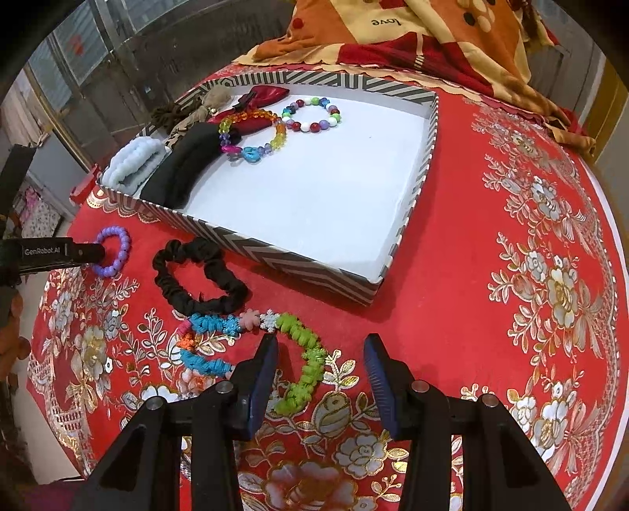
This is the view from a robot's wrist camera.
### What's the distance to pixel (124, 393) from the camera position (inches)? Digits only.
5

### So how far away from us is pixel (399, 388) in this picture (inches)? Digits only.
3

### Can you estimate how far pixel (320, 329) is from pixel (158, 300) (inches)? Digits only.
5

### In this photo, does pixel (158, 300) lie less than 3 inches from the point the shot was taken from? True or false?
False

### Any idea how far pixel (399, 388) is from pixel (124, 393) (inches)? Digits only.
7

